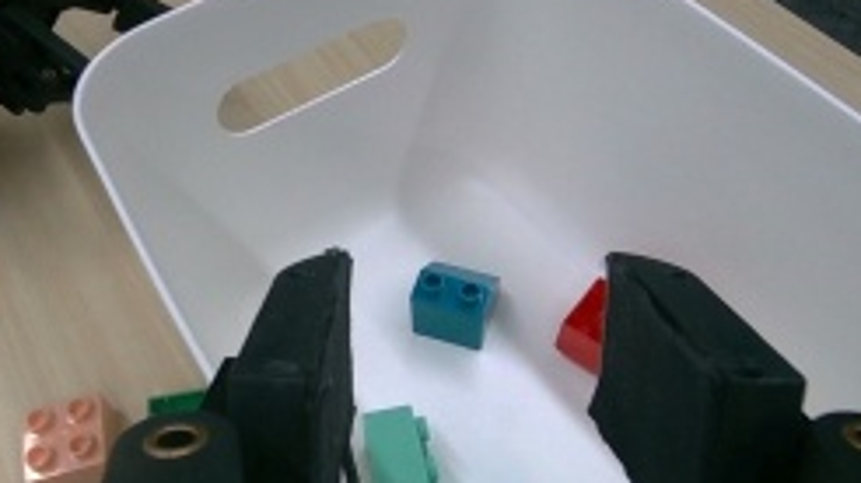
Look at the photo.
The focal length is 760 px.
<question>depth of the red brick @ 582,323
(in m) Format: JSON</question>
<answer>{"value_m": 0.315}</answer>
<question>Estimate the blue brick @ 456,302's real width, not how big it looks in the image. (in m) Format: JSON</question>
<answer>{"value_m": 0.033}</answer>
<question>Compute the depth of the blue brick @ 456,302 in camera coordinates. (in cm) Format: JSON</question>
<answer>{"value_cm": 31.6}</answer>
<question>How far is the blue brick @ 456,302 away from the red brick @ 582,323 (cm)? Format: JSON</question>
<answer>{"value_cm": 5.3}</answer>
